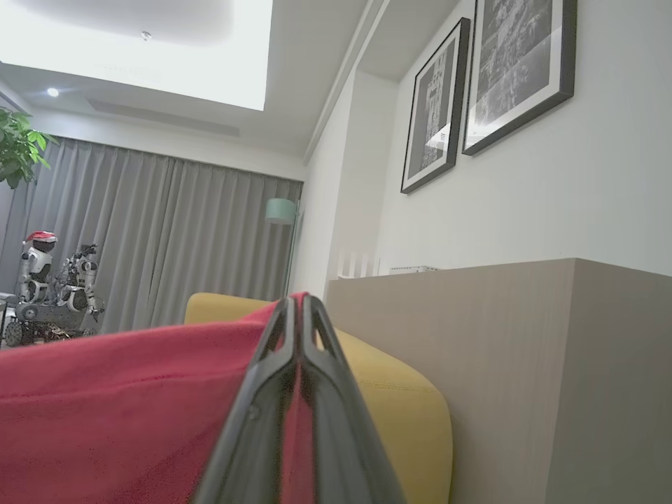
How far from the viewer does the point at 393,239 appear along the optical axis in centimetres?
182.7

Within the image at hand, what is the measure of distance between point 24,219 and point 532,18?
4327 millimetres

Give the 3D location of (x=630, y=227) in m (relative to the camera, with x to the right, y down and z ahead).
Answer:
(0.558, -0.046, 0.711)

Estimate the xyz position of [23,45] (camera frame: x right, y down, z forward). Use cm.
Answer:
(-253.7, -170.1, 257.8)

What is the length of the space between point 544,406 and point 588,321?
13.1 centimetres

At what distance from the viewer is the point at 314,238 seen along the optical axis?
8.352ft

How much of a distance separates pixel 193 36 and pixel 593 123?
2513 millimetres

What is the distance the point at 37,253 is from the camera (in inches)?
115.01

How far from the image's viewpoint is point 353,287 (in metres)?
1.459

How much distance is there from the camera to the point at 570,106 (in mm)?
917

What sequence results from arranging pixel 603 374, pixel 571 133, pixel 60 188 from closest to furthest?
pixel 603 374 → pixel 571 133 → pixel 60 188

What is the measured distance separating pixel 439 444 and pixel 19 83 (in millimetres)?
4587

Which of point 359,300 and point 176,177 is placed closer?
point 359,300

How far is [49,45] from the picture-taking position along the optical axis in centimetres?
256.0

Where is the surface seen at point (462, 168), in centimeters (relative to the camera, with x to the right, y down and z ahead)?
(45.6, -30.2, 134.4)

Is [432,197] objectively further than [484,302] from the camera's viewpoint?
Yes

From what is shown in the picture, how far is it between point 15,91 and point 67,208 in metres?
1.271

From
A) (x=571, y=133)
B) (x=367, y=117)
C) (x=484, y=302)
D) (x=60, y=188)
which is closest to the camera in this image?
(x=484, y=302)

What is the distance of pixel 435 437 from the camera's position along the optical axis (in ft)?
1.926

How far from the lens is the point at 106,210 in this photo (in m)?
3.423

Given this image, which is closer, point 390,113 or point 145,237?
point 390,113

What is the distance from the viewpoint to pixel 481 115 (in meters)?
1.228

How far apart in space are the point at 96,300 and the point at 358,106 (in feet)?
9.423
